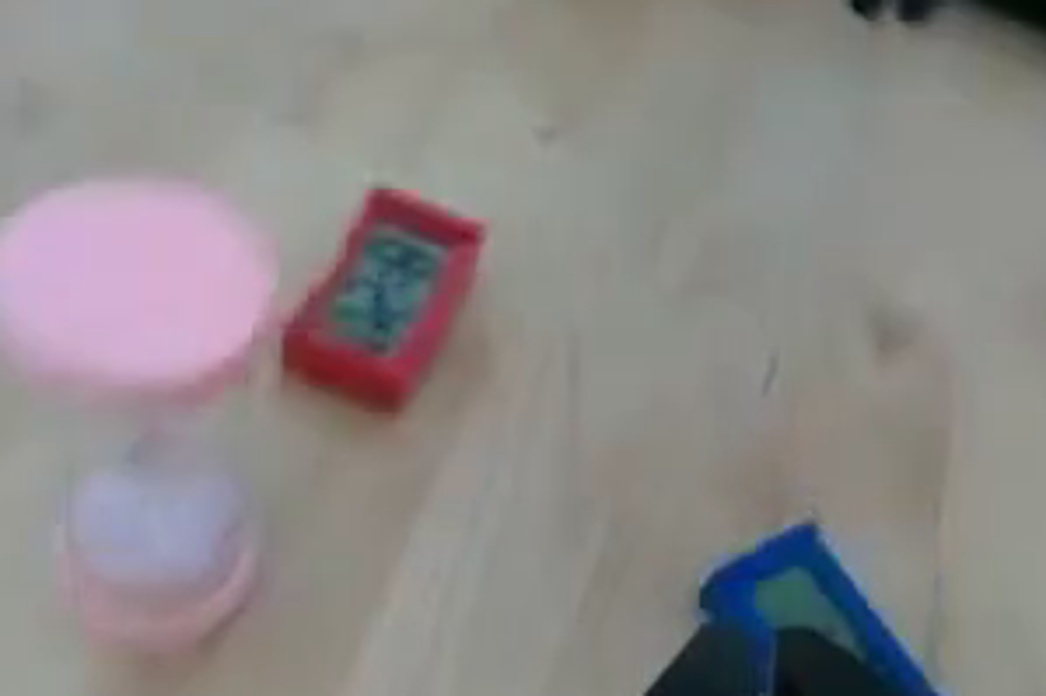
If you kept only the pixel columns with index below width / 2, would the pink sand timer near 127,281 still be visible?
yes
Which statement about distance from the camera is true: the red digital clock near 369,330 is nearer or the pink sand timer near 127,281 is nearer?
the pink sand timer is nearer
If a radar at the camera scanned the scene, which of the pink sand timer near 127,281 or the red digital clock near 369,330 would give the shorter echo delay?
the pink sand timer
